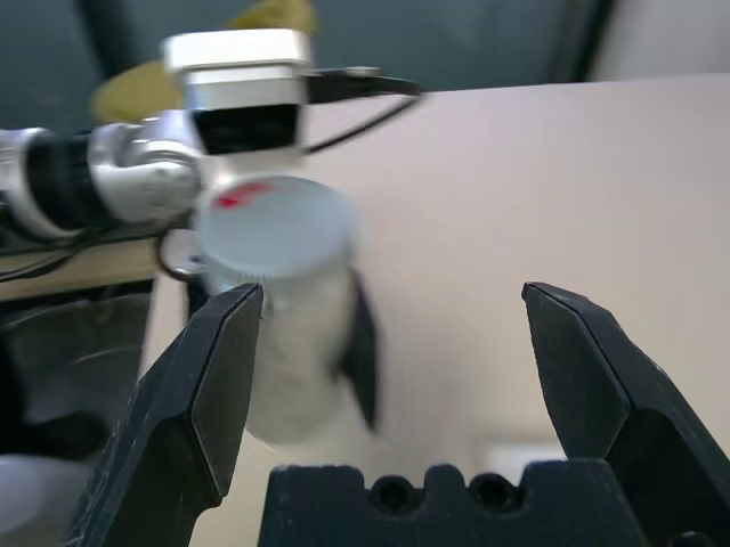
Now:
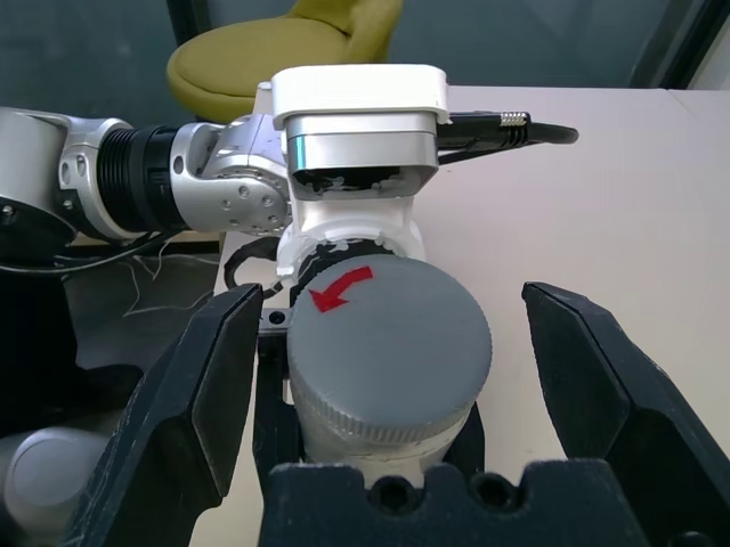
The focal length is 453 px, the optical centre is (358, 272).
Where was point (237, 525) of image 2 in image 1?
hidden
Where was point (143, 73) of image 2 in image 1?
[67, 116]
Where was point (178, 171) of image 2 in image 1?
[99, 163]
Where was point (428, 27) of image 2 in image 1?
[345, 46]
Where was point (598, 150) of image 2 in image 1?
[504, 133]
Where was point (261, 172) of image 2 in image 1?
[176, 155]
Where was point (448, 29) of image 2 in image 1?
[365, 46]
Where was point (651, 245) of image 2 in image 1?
[556, 205]
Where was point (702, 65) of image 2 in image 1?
[595, 60]
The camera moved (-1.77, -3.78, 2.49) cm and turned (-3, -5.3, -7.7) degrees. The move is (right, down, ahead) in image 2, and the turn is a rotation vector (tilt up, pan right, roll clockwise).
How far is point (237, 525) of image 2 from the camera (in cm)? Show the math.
Match in image 1: hidden, so can't triangulate
Estimated depth ~ 25.1 cm
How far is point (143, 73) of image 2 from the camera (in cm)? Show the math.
Match in image 1: (67, 116)
Lens distortion: small
Corrected for the turn = (67, 116) rotated by (3, 5.3, 7.7) degrees = (141, 64)
Disparity in y = 64 - 73 = -9 px, too small to triangulate
Estimated depth ~ 125.0 cm
